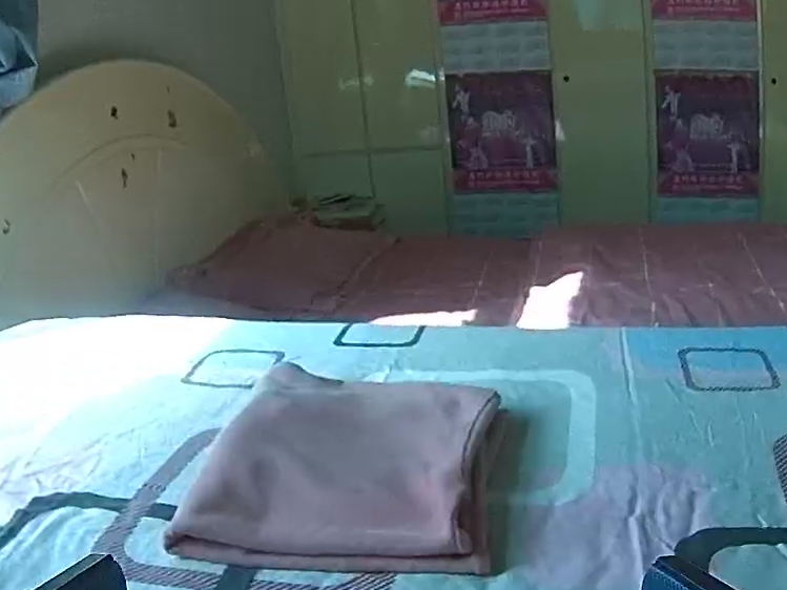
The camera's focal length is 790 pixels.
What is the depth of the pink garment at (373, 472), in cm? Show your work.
Physical size ≈ 22.7 cm
Edges: (203, 459), (485, 481)
Apparent size = √((485 − 203)² + (481 − 459)²) = 283 px
Distance = focal length × physical size ÷ apparent size = 790 × 22.7 ÷ 283 = 63.4 cm
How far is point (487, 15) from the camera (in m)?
2.546
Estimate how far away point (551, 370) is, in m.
0.844
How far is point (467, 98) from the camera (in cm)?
269.4
